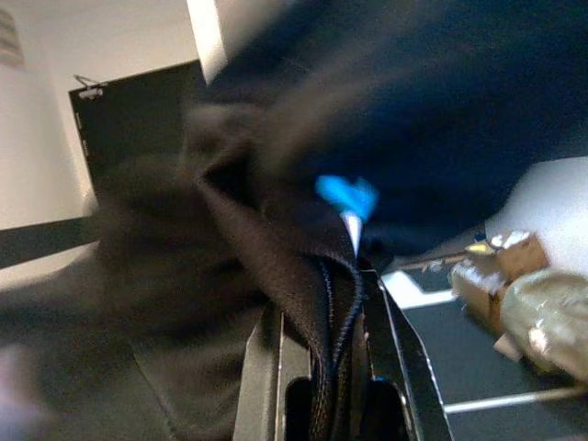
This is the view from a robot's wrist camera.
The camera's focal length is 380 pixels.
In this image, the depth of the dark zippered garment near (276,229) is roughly 8 cm.
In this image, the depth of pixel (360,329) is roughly 7 cm.
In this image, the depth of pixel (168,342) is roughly 11 cm.
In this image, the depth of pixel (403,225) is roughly 10 cm.
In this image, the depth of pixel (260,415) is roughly 6 cm.
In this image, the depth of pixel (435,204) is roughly 10 cm.
